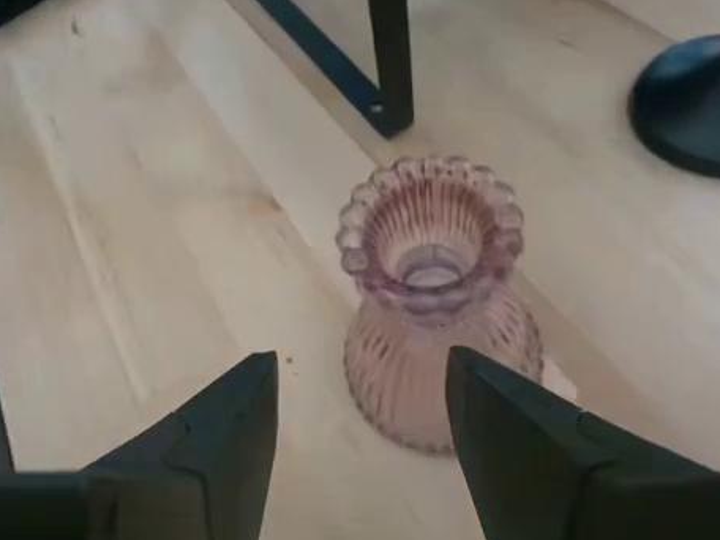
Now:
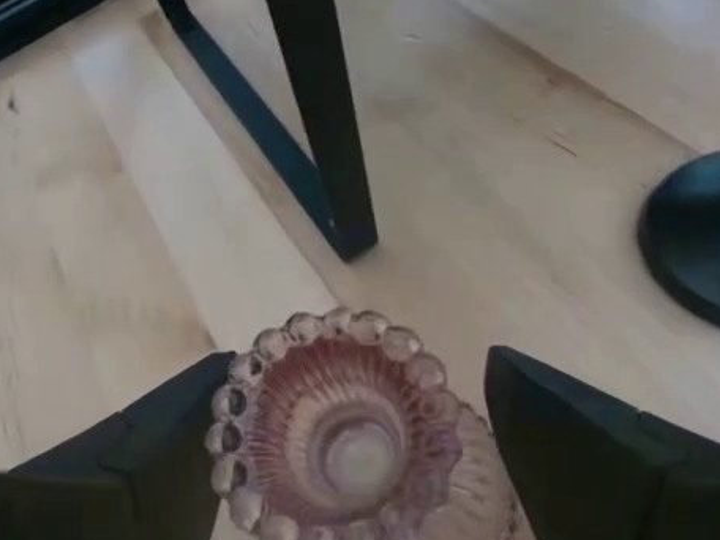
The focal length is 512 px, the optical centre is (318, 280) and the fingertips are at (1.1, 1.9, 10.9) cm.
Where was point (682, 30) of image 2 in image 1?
out of view
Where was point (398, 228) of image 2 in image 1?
[431, 112]
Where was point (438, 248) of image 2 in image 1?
[464, 126]
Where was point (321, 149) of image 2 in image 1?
[381, 44]
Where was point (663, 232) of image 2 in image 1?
[647, 103]
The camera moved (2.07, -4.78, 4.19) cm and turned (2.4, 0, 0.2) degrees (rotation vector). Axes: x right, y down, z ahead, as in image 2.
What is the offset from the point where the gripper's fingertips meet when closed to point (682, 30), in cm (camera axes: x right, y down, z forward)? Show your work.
In image 1: out of view, so can't triangulate
Estimated depth ≈ 21.1 cm
Right of the camera ≈ 15.2 cm
Down from the camera ≈ -10.4 cm
From the fingertips = (right, down, depth) − fingertips = (15.2, -10.4, 21.1) − (1.1, 1.9, 10.9) = (14.1, -12.3, 10.2) cm
Would closing now pinch that exact spot? no
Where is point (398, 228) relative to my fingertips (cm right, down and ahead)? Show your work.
In image 1: (431, 112)
Lens distortion: small
Corrected for the turn = (431, 112) rotated by (-2.4, 0, -0.2) degrees = (429, 135)
Parallax in y = 135 − 228 = -93 px
Pixels from centre = 135 − 280 = -145 px
Depth = (focal length × move down − pixels from centre × move ahead) / parallax = (512 × (-4.78) − (-145) × 4.19) / (-93) = (-2447.36 − (-607.55)) / (-93) = -1839.81 / (-93) = 19.8 cm
Right of the camera = (x − centre x) × depth / focal length = (398 − 318) × 19.8 / 512 = 3.1 cm
Down from the camera = (y − centre y) × depth / focal length = (228 − 280) × 19.8 / 512 = -2.0 cm
From the fingertips = (right, down, depth) − fingertips = (3.1, -2.0, 19.8) − (1.1, 1.9, 10.9) = (2.0, -3.9, 8.9) cm
Would closing now pinch that exact spot? no
